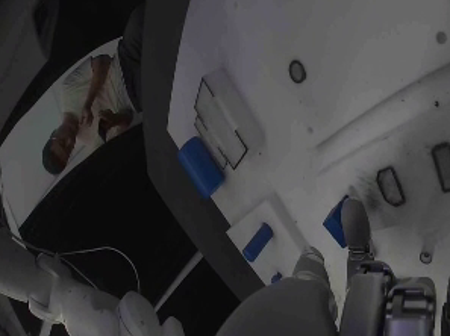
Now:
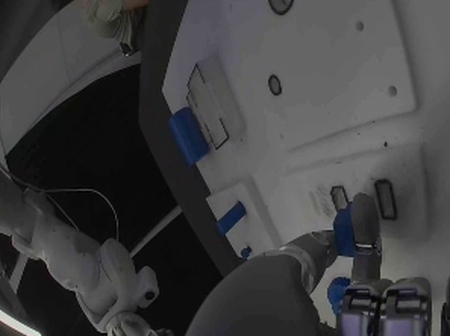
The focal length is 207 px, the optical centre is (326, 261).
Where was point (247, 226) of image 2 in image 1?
[275, 249]
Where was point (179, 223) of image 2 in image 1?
[202, 270]
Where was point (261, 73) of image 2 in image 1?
[279, 66]
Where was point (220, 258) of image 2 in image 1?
[247, 295]
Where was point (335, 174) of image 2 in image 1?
[381, 155]
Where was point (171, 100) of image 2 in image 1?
[178, 135]
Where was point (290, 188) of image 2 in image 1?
[325, 189]
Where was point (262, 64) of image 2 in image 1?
[279, 53]
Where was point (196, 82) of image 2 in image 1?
[204, 99]
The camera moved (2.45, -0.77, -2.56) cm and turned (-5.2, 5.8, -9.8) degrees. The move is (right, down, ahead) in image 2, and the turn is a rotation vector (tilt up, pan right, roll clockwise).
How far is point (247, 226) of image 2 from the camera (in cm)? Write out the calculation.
Match in image 1: (275, 249)
Lens distortion: too large to triangulate
Depth ≈ 26.4 cm
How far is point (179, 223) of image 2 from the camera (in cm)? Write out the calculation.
Match in image 1: (202, 270)
Lens distortion: too large to triangulate
Depth ≈ 116.7 cm
